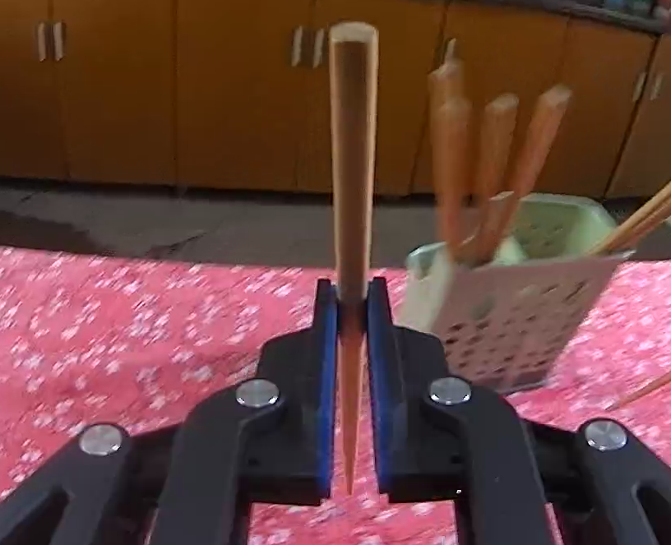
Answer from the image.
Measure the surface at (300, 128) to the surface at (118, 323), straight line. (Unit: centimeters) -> 119.9
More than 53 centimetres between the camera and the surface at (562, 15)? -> Yes.
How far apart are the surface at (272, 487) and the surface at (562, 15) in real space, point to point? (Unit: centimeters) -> 161.5
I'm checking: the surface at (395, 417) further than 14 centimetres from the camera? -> No.
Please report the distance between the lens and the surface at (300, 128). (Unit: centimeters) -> 147.9
